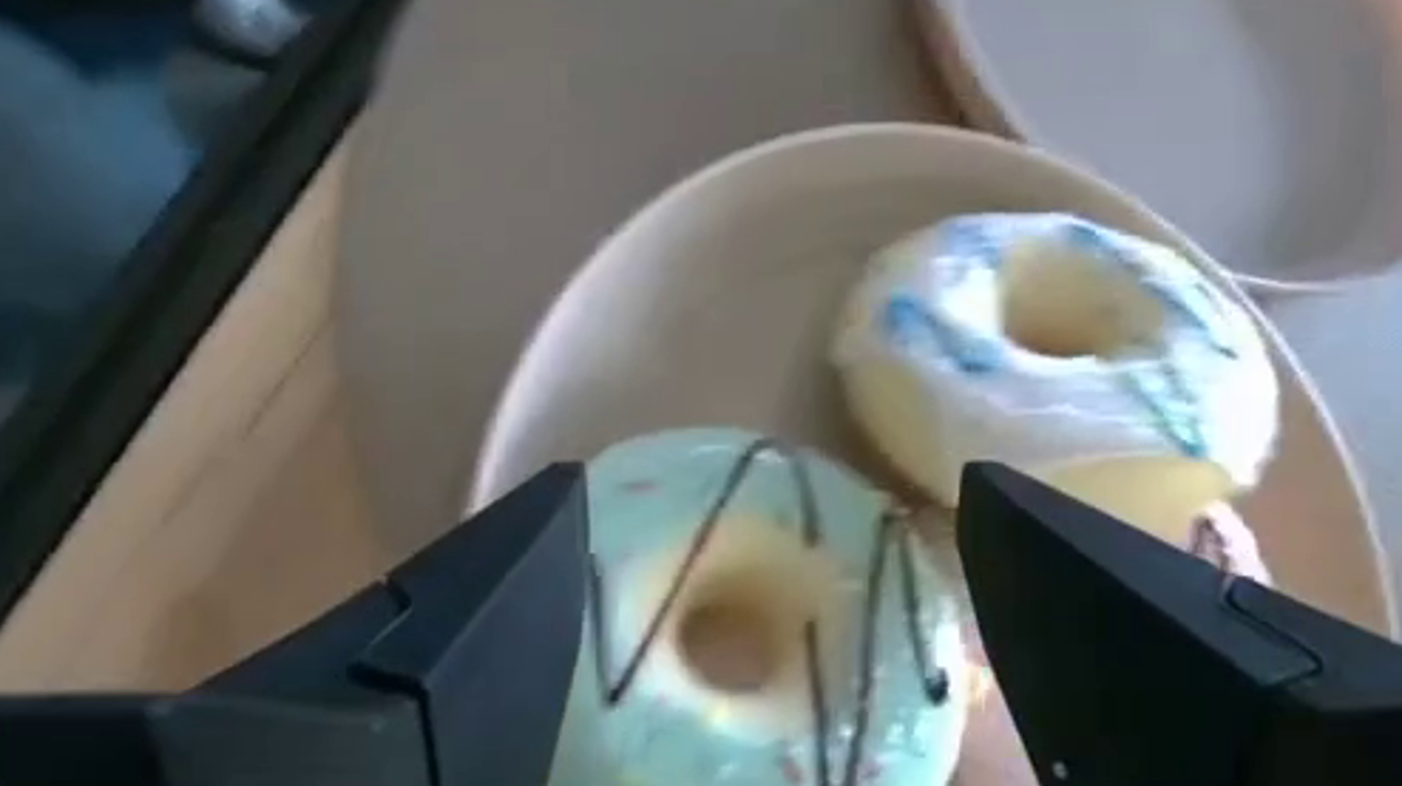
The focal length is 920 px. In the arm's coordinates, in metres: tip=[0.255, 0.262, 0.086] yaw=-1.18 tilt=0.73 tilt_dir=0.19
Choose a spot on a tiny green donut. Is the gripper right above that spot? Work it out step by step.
Tiny green donut: pixel (759, 551)
Spot straight below the gripper: (725, 540)
Error right in the picture ≈ 0.006 m
Error up in the picture ≈ -0.002 m
Picture right, in the arm's axes = (cos(yaw), sin(yaw)) = (cos(-1.18), sin(-1.18)) = (0.381, -0.925)
Picture up, in the arm's axes = (-sin(yaw), cos(yaw)) = (0.925, 0.381)
Move = error right × picture right + error up × picture up = 0.006 × (0.381, -0.925) + (-0.002) × (0.925, 0.381) = (0.000, -0.006) m
Goal = tip + move = (0.255, 0.262) + (0.000, -0.006) = (0.255, 0.256) m
Length of the move = √(0.000² + (-0.006)²) = 0.006 m
Lined up (within 0.02 m)? 0.006 < 0.02, so yes
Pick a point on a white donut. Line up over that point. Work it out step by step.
White donut: pixel (1017, 353)
Spot straight below the gripper: (725, 540)
Error right in the picture ≈ 0.054 m
Error up in the picture ≈ 0.035 m
Picture right, in the arm's axes = (cos(yaw), sin(yaw)) = (cos(-1.18), sin(-1.18)) = (0.381, -0.925)
Picture up, in the arm's axes = (-sin(yaw), cos(yaw)) = (0.925, 0.381)
Move = error right × picture right + error up × picture up = 0.054 × (0.381, -0.925) + 0.035 × (0.925, 0.381) = (0.053, -0.037) m
Goal = tip + move = (0.255, 0.262) + (0.053, -0.037) = (0.308, 0.225) m
Length of the move = √(0.053² + (-0.037)²) = 0.065 m
Already lined up (within 0.02 m)? 0.065 ≥ 0.02, so no
